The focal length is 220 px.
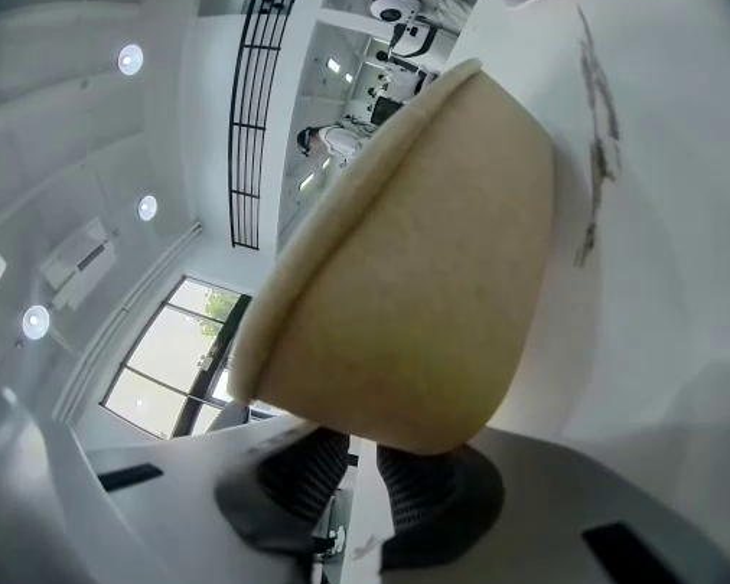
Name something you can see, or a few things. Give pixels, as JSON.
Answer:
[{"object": "container", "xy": [409, 279]}]

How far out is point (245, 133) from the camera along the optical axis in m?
3.314

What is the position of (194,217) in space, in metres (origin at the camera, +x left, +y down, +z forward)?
(4.354, -1.953, 4.591)

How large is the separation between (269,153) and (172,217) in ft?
11.350

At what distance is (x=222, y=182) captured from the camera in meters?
3.997

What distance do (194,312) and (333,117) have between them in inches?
250.11

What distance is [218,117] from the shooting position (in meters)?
3.031

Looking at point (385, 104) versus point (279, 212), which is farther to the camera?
point (279, 212)

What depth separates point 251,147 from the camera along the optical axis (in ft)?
11.563

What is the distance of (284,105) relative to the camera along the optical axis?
290.6cm

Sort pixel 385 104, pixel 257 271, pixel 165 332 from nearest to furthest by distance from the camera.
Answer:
pixel 385 104
pixel 165 332
pixel 257 271

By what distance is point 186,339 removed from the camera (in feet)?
11.862

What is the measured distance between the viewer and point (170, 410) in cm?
274.6

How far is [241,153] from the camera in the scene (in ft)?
11.775

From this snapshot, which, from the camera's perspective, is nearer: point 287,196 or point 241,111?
point 241,111

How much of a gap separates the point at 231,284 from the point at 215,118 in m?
3.482

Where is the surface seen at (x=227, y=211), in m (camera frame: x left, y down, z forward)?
(3.243, -1.932, 4.503)

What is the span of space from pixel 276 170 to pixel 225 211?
5.930 feet
